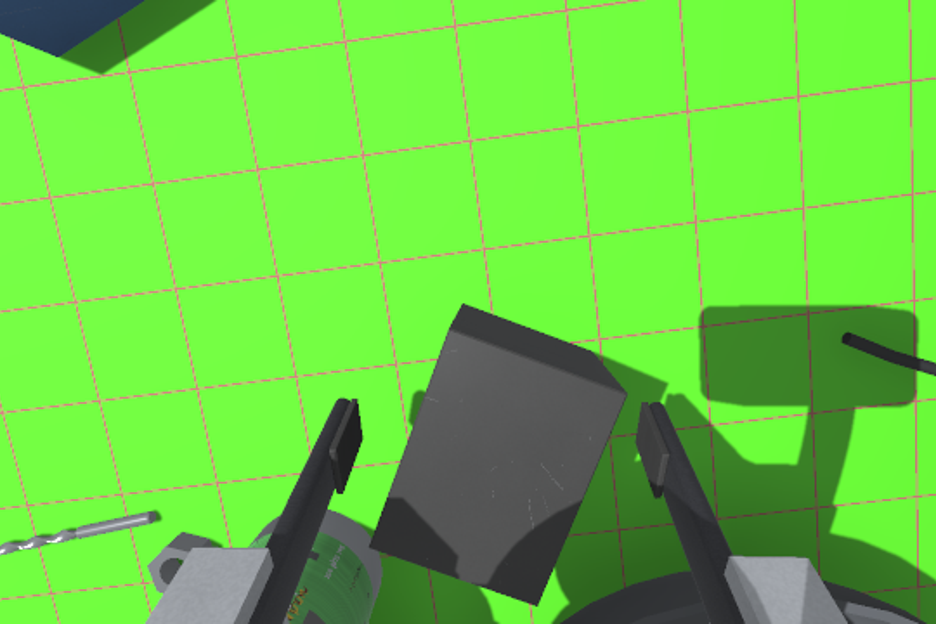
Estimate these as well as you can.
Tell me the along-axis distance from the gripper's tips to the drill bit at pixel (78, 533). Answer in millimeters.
9 millimeters.
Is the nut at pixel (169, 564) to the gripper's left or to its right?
Left.
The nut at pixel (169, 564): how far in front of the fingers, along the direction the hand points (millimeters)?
6 millimeters.
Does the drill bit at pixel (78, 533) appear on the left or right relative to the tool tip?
Left.
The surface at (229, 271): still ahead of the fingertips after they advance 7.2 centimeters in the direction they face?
No.
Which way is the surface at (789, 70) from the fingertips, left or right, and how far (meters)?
0.098 meters to the right.
